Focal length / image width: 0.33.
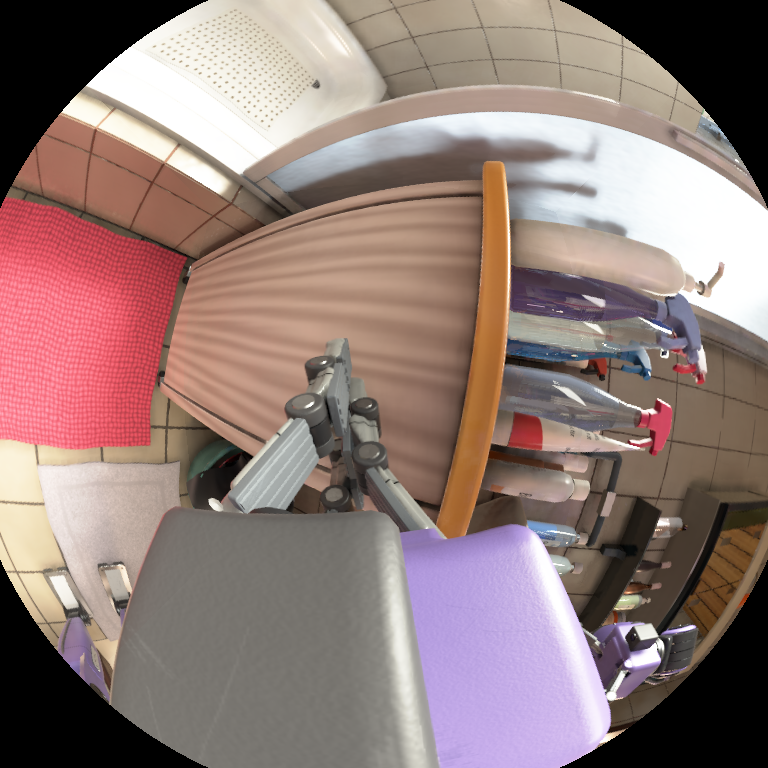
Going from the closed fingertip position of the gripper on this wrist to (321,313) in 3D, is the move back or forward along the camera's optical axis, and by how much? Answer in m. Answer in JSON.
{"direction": "forward", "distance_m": 0.091}

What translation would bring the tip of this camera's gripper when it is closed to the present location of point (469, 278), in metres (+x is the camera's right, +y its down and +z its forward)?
(0.089, -0.097, 0.032)

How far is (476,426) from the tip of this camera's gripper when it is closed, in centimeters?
7.5

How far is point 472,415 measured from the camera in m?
0.14

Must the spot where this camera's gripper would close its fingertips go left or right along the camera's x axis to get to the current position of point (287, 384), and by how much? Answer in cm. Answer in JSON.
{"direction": "left", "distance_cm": 8.0}

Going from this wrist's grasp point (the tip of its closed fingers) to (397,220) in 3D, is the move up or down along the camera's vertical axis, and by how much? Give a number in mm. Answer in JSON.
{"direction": "up", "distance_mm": 178}

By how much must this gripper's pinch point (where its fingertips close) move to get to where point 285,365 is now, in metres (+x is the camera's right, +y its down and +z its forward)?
(-0.084, -0.032, 0.104)

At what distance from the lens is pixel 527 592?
1.03 inches

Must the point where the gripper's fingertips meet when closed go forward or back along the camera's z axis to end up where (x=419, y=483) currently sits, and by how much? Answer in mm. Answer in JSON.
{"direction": "forward", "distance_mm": 31}

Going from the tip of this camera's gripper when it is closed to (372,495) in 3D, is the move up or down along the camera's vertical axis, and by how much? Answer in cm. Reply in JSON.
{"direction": "down", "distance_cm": 3.2}

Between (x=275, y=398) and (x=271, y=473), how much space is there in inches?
8.36

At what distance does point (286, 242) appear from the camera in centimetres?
29.1

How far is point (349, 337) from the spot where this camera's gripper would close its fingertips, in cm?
9.1

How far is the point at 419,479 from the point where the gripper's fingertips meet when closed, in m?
0.08

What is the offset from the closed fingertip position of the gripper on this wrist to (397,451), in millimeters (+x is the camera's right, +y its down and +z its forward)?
(31, 40, 42)

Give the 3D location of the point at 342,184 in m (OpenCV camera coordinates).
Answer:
(-0.067, -0.323, 0.320)

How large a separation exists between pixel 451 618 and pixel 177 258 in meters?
0.78

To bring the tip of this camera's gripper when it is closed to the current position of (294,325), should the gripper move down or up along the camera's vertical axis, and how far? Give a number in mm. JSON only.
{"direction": "up", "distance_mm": 76}

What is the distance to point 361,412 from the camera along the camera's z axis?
0.13m

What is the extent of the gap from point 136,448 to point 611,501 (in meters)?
1.17
